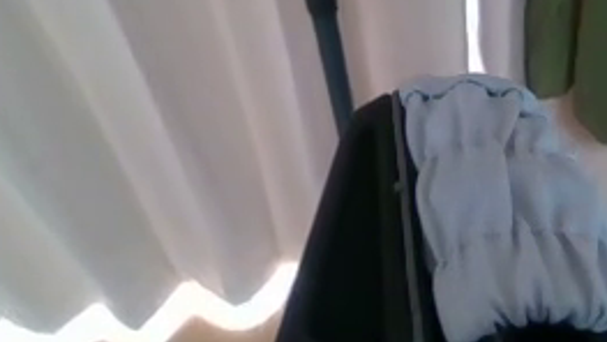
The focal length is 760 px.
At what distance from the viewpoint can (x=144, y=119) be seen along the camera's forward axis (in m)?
0.970

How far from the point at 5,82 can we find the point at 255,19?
307 millimetres

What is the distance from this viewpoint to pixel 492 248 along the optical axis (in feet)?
0.278

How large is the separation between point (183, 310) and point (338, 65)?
80.5 centimetres

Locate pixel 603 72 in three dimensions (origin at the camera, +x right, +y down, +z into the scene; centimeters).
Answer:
(34.3, -11.3, 83.7)

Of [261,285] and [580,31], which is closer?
[580,31]

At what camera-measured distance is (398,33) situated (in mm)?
916

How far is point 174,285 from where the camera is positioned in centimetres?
135.1

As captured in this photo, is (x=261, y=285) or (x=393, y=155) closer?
(x=393, y=155)

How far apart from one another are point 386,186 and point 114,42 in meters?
0.817

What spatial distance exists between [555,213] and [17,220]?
1120 mm

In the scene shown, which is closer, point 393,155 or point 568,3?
point 393,155

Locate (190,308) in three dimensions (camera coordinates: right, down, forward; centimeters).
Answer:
(-19.8, 24.2, 137.5)

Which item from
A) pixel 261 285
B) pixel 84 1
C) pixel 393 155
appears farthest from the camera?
pixel 261 285

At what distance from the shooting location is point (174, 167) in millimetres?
1042

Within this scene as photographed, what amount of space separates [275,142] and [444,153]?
0.973 m

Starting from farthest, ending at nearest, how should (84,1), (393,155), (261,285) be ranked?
(261,285), (84,1), (393,155)

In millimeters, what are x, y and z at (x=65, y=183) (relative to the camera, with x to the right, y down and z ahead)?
(-325, 16, 1073)

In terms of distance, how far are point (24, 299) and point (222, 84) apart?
0.594m

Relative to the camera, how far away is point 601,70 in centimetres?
83.9

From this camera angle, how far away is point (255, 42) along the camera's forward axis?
0.912m

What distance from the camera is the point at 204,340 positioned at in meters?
1.344

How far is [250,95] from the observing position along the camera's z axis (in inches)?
39.15
